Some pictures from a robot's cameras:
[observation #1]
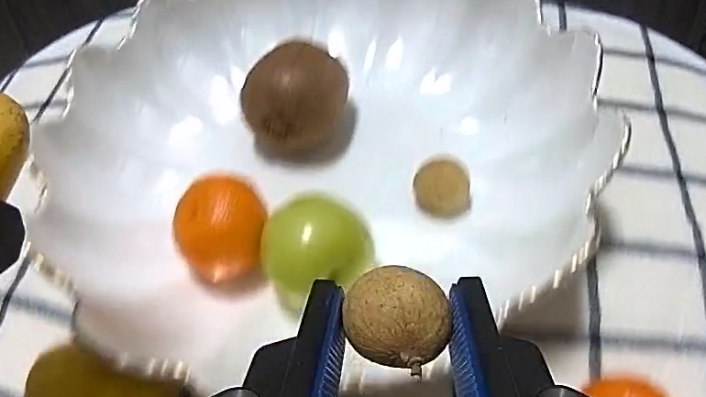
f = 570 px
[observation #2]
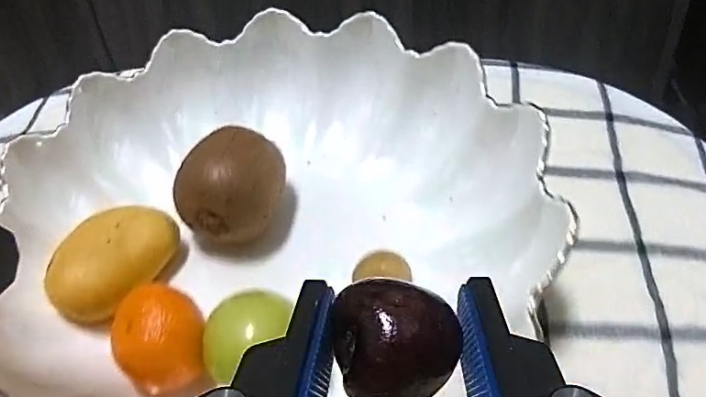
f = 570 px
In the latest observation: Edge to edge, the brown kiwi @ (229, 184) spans 5.6 cm.
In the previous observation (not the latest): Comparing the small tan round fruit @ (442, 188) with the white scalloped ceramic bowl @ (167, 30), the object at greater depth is the white scalloped ceramic bowl.
